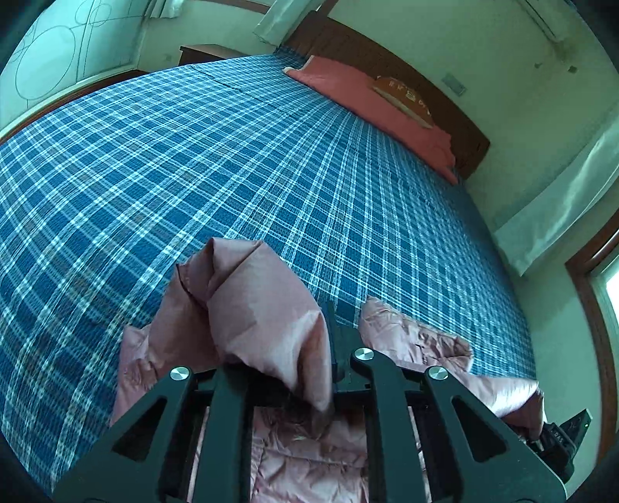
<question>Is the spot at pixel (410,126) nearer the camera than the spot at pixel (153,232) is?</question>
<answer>No</answer>
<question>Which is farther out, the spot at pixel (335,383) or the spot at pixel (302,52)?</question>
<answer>spot at pixel (302,52)</answer>
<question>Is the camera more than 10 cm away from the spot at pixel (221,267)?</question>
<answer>No</answer>
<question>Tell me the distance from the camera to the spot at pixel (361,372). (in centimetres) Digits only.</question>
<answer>7.0</answer>
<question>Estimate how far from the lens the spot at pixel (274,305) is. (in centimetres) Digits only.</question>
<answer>6.9</answer>
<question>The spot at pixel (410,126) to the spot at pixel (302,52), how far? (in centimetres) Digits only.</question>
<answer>80.8</answer>
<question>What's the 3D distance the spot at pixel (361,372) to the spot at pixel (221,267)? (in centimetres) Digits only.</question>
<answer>5.9</answer>
